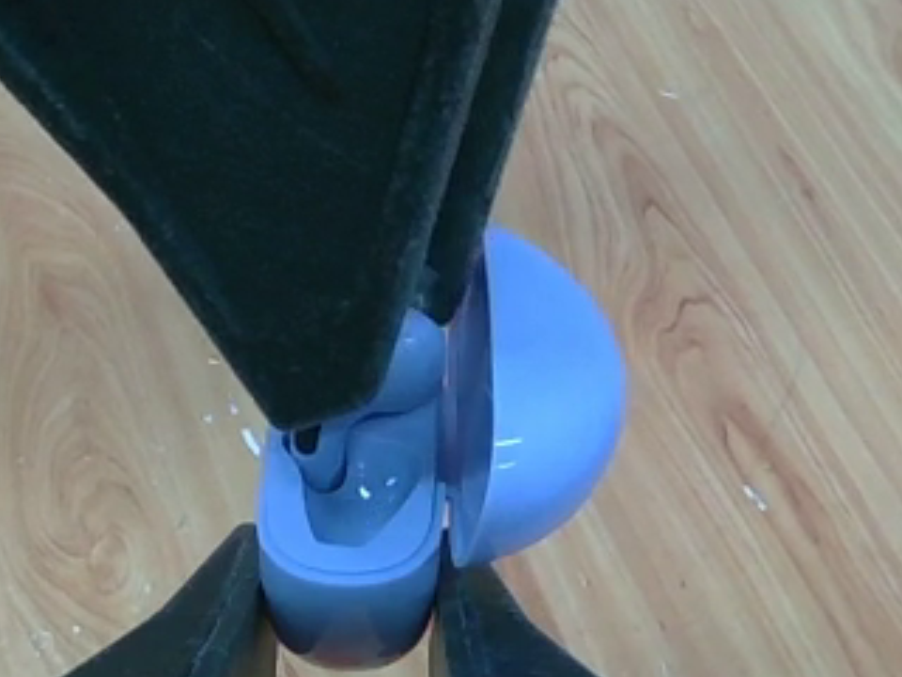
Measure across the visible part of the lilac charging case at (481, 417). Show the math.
Actual size ≈ 4.9 cm
Edge pixels: (271, 612), (598, 310)
Size in the image = √((598 - 271)² + (612 - 310)²) = 445 px
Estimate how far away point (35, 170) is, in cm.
32.7
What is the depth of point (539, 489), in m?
0.109
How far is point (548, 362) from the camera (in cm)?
11.5
